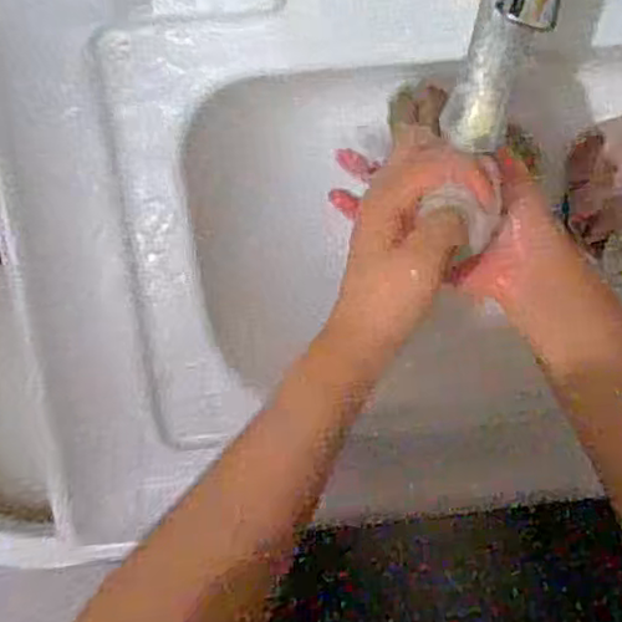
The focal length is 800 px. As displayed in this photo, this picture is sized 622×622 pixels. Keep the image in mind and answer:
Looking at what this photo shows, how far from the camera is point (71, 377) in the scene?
20.24 inches

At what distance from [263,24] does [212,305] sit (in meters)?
0.178

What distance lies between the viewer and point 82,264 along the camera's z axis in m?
0.498

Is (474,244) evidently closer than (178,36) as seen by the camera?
Yes

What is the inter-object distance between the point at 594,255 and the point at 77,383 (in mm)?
347

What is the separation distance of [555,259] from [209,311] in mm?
220

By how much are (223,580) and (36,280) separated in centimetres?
22.4

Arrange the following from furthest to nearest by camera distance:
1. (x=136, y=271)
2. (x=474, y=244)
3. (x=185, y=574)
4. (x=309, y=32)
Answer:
1. (x=136, y=271)
2. (x=309, y=32)
3. (x=474, y=244)
4. (x=185, y=574)

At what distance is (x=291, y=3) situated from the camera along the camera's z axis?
44.9 cm

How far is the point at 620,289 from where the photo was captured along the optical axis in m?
0.542

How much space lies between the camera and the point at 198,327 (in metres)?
0.525

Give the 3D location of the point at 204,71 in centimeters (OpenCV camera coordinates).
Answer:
(-6.2, -14.1, 47.0)

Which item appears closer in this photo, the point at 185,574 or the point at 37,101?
the point at 185,574

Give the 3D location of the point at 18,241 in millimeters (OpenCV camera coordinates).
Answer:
(-163, -41, 481)

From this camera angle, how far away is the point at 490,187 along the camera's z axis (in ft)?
1.348

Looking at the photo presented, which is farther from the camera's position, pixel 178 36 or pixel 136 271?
pixel 136 271

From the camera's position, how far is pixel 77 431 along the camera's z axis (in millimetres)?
524

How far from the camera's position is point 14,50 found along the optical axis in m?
0.451

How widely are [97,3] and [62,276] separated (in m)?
0.159

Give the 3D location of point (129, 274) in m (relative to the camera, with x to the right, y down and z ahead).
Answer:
(-0.107, -0.024, 0.508)

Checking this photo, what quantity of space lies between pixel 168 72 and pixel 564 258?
253 millimetres

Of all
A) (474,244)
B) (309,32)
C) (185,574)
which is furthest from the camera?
(309,32)

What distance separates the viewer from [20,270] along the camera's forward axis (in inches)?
19.18
